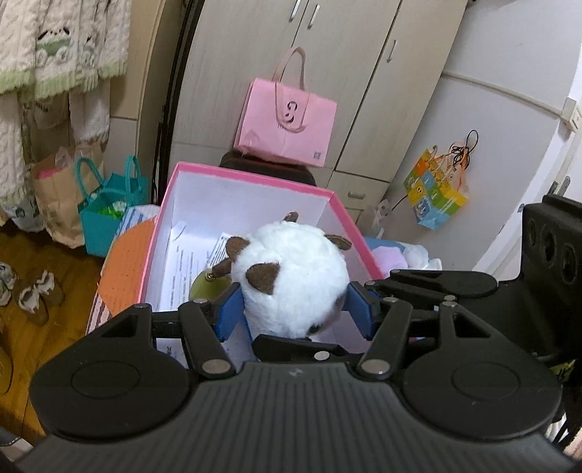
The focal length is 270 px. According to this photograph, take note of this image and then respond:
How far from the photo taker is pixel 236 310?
12.7 cm

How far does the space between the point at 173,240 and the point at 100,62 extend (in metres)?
0.78

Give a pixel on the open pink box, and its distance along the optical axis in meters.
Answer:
[251,178], 0.315 meters

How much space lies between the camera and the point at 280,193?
1.099 feet

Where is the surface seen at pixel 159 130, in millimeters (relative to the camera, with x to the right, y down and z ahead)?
(-619, -437, 1094)

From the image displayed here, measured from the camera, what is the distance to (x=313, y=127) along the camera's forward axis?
2.975ft

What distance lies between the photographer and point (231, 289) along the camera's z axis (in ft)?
0.44

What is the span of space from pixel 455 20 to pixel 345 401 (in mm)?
1433

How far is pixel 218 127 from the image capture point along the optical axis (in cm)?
93.2

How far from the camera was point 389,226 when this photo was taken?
1305 millimetres

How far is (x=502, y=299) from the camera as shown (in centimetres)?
12.2

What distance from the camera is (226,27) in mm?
711

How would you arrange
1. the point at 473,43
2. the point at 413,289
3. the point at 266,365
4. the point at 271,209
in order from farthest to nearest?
the point at 473,43
the point at 271,209
the point at 413,289
the point at 266,365

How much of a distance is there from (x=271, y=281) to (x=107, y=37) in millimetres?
969

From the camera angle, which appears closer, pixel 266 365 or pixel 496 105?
pixel 266 365

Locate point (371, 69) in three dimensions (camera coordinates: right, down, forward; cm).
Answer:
(31.1, -62.0, 92.0)

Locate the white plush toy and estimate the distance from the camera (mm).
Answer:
(291,280), 134 mm

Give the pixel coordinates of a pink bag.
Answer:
(287,116)

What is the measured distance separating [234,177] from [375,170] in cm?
106.1

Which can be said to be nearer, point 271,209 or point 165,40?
point 271,209
